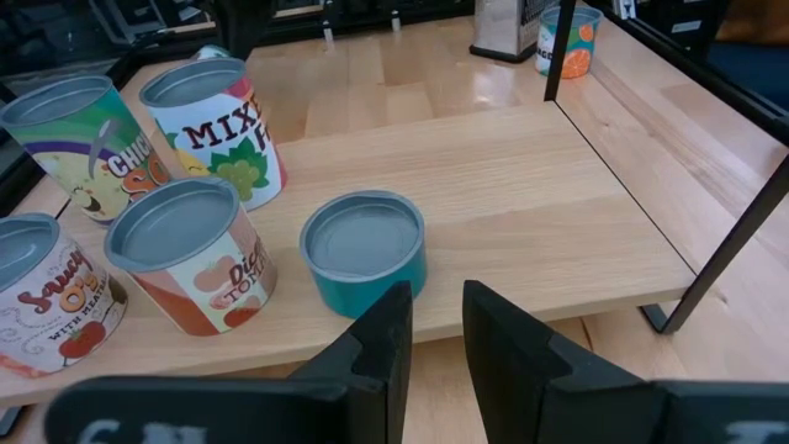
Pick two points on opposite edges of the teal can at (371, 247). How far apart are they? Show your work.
Physical size ≈ 6.0 cm
Edges: (311, 271), (424, 228)
Apparent size = √((424 - 311)² + (271 - 228)²) = 121 px
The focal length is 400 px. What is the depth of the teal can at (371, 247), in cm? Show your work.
Distance = focal length × physical size / apparent size = 400 × 6.0 / 121 = 19.8 cm
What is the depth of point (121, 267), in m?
0.174
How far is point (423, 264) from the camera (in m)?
0.208
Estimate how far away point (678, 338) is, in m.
0.229
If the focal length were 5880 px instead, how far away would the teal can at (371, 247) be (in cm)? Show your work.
Distance = focal length × physical size / apparent size = 5880 × 6.0 / 121 = 291.6 cm
